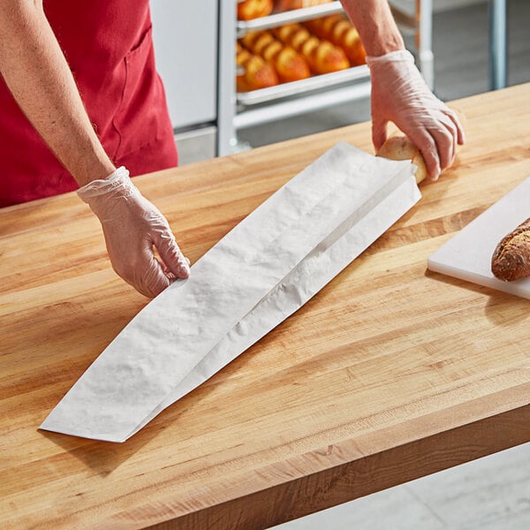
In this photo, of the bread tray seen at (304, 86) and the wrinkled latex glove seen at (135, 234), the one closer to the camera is the wrinkled latex glove.
